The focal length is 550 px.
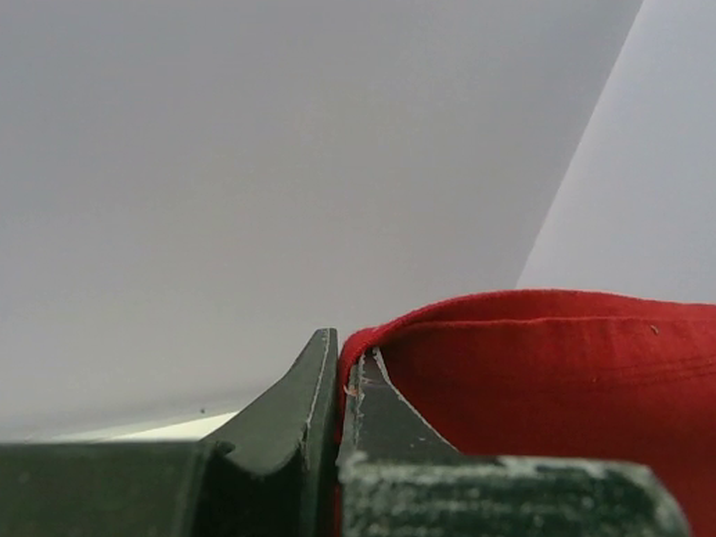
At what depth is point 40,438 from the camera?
82.5 centimetres

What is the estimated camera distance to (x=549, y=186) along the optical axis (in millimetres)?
1050

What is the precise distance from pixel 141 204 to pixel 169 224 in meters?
0.048

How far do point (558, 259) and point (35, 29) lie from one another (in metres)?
0.932

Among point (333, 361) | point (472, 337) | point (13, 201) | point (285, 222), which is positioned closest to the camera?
point (333, 361)

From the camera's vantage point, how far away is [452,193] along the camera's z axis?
93.8cm

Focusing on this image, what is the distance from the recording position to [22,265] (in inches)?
26.32

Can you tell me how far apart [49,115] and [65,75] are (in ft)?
0.159

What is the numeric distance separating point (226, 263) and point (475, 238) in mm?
481

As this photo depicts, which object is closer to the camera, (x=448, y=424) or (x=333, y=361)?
(x=333, y=361)

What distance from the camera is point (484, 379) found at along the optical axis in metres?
0.162

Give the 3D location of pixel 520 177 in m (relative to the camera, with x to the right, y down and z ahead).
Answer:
(0.296, -0.165, 0.995)

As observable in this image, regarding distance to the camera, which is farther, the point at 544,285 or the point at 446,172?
the point at 544,285

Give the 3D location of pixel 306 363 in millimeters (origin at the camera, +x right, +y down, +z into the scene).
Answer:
(-11, 20, 117)

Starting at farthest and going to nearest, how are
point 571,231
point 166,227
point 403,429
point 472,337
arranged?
point 571,231 > point 166,227 > point 472,337 > point 403,429

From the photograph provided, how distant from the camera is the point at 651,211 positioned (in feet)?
3.000

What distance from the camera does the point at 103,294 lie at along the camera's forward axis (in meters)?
0.745

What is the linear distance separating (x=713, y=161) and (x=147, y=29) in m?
0.804

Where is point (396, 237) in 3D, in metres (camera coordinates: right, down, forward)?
(0.067, -0.053, 0.938)

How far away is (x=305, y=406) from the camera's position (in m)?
0.092

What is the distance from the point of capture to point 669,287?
2.938 feet

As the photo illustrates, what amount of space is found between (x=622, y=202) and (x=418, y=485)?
1.046 metres
